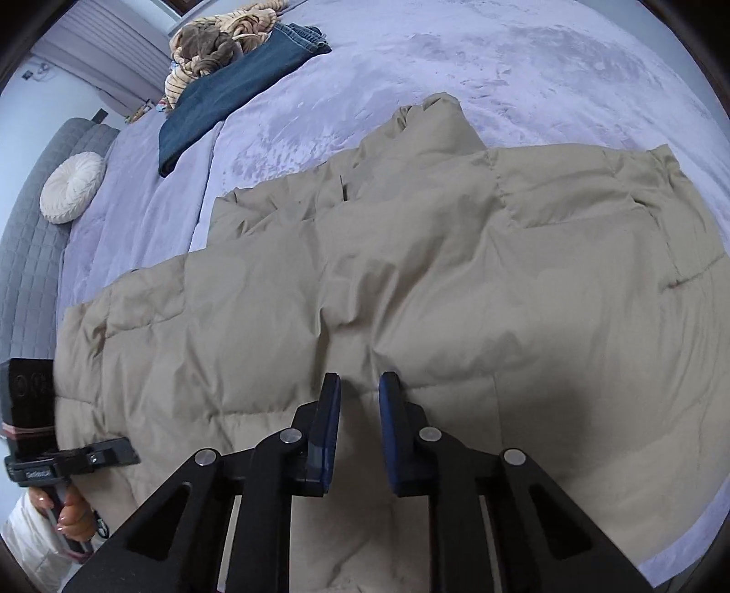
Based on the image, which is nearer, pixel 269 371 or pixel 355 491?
pixel 355 491

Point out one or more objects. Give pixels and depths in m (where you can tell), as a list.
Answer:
- bed (547, 68)
- beige quilted coat (410, 283): 0.117 m
- round white cushion (73, 187)

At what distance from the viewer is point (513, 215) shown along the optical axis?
4.18 inches

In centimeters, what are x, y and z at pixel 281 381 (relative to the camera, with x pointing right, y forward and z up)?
(-3.6, 13.0, -3.4)

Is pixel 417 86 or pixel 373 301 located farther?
pixel 417 86

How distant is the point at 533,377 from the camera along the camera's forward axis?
3.54 inches

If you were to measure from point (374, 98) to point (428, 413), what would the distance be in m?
0.317

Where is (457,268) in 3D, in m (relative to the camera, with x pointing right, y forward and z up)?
(0.042, 0.112, 0.018)

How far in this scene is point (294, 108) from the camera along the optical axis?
0.314 meters

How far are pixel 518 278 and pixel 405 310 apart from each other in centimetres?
5.0

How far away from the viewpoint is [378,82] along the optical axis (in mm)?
257

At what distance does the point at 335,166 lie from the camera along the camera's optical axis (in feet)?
0.641

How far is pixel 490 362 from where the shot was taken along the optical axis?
0.098 m

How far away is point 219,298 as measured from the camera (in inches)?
6.07

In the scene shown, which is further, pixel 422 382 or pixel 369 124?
pixel 369 124

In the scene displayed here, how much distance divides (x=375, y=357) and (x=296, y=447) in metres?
0.057

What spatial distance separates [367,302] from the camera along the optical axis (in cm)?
12.2

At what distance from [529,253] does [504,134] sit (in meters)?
0.170
